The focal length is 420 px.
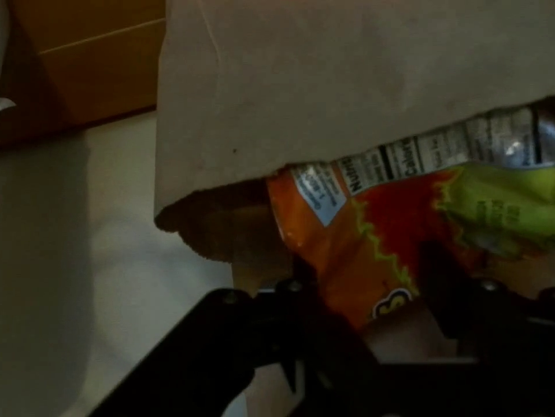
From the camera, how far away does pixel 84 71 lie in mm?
401

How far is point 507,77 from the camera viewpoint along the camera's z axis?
0.120 metres

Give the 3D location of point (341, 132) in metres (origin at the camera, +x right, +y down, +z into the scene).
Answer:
(0.021, -0.025, 0.139)

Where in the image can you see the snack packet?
(393, 203)

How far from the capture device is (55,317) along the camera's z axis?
1.123 feet

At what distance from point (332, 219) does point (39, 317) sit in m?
0.303

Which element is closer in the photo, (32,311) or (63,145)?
(32,311)

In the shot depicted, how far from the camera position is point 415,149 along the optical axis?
0.132 metres

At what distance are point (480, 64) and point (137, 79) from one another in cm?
36.1

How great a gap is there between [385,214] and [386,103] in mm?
37

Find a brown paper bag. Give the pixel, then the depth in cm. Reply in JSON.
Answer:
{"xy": [324, 87], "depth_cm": 14.8}

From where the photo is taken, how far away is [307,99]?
0.491 feet

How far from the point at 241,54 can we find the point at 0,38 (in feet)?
0.829

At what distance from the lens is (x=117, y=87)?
16.57 inches

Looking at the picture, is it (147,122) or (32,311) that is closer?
(32,311)

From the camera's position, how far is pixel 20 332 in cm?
34.1

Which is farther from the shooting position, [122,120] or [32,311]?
[122,120]

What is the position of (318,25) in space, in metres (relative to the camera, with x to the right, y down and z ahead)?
(0.015, -0.068, 0.157)

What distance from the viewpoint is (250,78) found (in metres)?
0.165
